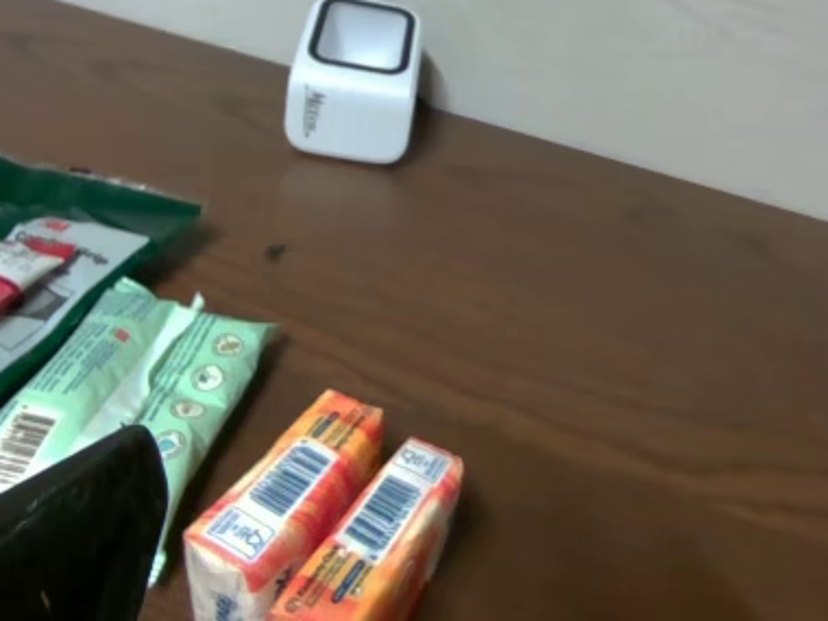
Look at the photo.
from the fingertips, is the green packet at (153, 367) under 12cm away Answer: No.
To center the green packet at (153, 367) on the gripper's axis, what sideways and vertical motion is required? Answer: 14.4cm left / 9.9cm down.
